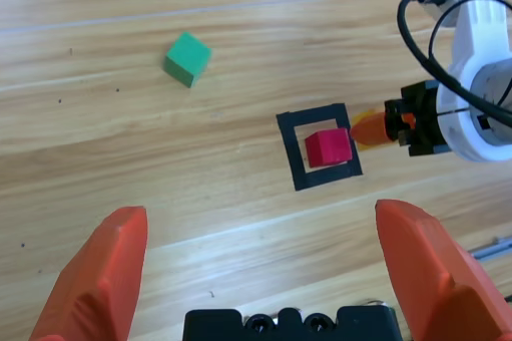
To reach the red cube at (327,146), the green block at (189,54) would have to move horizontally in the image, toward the right.
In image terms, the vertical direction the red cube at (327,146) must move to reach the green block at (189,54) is up.
